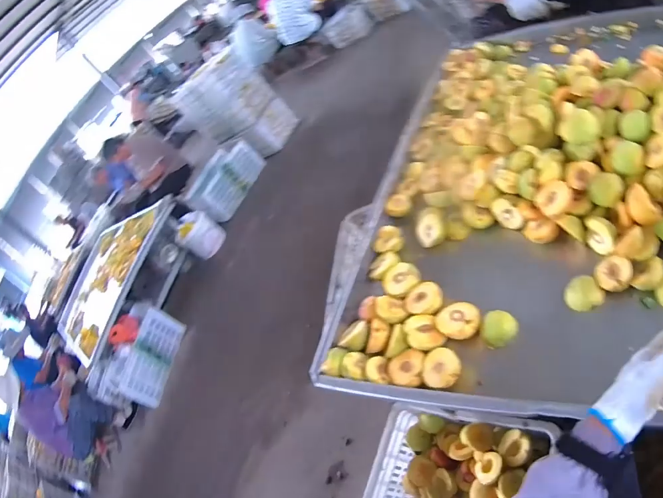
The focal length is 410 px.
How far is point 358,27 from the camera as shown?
361.3 cm

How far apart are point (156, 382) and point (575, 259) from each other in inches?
88.42

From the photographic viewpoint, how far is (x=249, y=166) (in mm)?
2812

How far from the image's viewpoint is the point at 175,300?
2.739 meters

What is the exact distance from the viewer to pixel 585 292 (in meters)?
0.514

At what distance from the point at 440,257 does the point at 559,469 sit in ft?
1.776

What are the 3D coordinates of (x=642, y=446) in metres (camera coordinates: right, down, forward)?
(0.578, 0.384, 0.548)

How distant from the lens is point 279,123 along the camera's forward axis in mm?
2905

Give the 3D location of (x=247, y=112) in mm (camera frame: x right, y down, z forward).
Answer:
(-631, -950, 2757)

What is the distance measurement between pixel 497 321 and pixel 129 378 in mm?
2118

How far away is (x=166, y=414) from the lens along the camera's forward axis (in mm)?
2009

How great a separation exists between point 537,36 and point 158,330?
2.234 metres

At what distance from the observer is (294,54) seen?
15.039ft

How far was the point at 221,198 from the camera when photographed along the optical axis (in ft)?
8.718

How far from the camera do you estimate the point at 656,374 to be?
27.6cm

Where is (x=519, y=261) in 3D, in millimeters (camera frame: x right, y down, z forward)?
(330, 19, 669)
